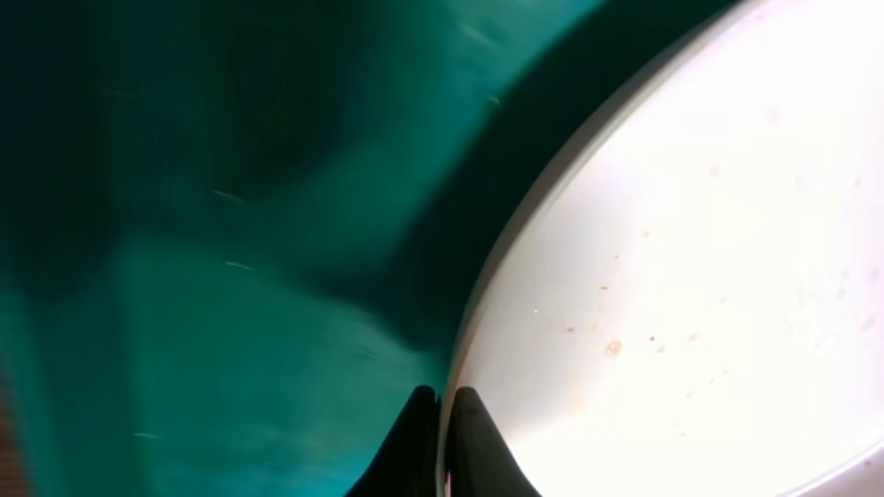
Where is the tray at pixel <209, 278> left-right relative to the gripper fingers, and how far?
1: right 4.6 cm
2: left 4.6 cm
2: left 4.6 cm
how do i move the hand so it points straight at the speckled plate at pixel <691, 278>, left/right and up/down
1: left 5.3 cm / down 2.6 cm
2: right 5.3 cm / up 2.6 cm
3: right 5.3 cm / down 2.6 cm
4: left 5.3 cm / up 2.6 cm
2: right 5.3 cm / up 2.6 cm
Vertically, in the tool's frame, how far is it from the tool tip's line to the tray at pixel <209, 278>?
1: down 2.8 cm
2: up 2.8 cm
2: up 2.8 cm
